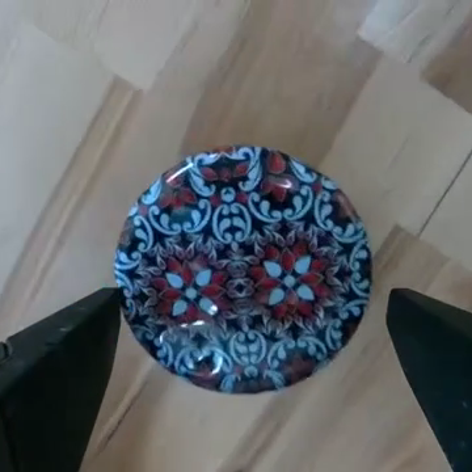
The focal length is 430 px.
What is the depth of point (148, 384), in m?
0.152
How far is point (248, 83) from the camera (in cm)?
13.7
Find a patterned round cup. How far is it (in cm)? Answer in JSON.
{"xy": [243, 269], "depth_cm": 10.5}
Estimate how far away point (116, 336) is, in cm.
10.4
